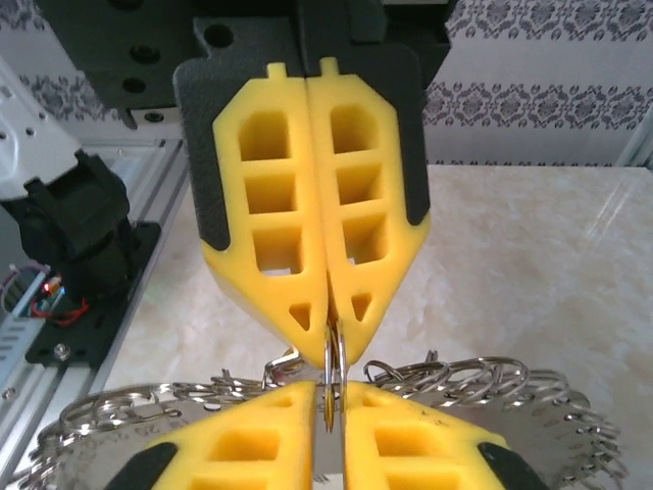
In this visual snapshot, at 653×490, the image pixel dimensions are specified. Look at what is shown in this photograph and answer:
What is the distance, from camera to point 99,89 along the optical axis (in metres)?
0.105

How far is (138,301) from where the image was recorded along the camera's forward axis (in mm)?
427

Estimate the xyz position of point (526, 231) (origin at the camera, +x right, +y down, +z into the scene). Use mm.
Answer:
(260, -23, 518)

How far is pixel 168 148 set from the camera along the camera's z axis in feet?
2.129

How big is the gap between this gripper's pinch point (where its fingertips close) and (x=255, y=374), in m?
0.295

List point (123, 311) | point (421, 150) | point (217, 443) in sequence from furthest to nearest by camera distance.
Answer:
point (123, 311) → point (421, 150) → point (217, 443)

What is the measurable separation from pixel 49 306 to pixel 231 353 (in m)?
0.203

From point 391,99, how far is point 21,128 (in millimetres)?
337

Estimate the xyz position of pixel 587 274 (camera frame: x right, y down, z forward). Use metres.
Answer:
(0.304, 0.029, 0.464)

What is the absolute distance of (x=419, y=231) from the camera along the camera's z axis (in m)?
0.091

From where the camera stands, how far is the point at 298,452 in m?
0.062

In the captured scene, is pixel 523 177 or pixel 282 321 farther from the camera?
pixel 523 177

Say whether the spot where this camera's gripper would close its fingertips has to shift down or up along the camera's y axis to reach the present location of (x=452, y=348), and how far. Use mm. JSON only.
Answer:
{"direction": "down", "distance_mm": 62}

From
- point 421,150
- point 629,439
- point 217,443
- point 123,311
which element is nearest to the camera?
point 217,443

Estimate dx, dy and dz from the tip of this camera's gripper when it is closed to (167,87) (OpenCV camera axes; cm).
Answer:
(-4.4, -7.9, 1.5)

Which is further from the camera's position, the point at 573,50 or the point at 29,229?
the point at 573,50

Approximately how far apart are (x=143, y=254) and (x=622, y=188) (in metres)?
0.672

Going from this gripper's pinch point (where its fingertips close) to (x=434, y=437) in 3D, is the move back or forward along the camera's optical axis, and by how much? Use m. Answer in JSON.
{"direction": "back", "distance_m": 0.025}

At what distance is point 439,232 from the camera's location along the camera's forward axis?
0.514 m

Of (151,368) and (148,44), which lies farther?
(151,368)

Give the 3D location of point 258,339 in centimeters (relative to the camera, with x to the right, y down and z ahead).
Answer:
(-6.7, 8.9, 39.6)

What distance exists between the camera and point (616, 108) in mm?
629

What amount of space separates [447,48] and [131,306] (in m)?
0.408

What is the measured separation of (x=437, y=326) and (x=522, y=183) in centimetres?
31.3

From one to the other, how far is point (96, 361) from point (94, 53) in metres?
0.354

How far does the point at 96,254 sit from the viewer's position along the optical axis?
0.378 metres

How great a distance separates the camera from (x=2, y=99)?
29.5 cm
